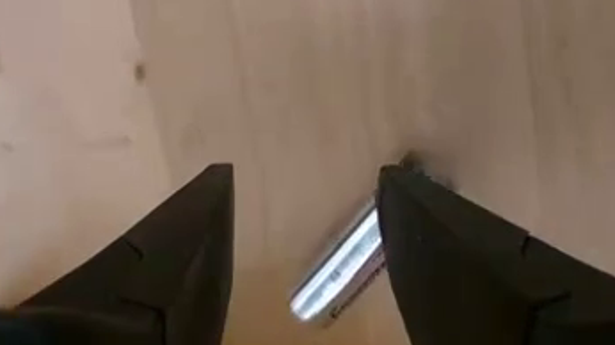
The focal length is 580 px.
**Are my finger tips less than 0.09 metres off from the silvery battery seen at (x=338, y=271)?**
yep

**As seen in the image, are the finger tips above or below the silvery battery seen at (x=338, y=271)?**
above

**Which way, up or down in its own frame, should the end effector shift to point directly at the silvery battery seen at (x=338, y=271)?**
down

